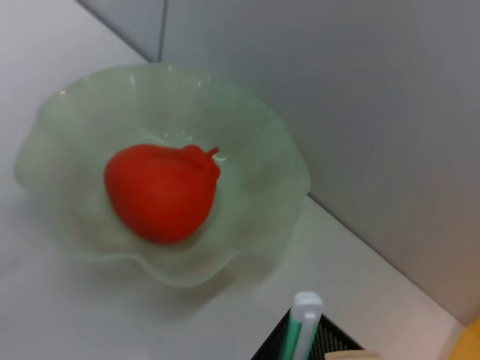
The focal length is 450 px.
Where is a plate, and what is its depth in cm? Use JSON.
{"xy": [281, 150], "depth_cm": 39.3}
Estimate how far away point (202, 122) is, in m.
0.43
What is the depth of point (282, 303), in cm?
35.6
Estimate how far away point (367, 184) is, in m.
0.38
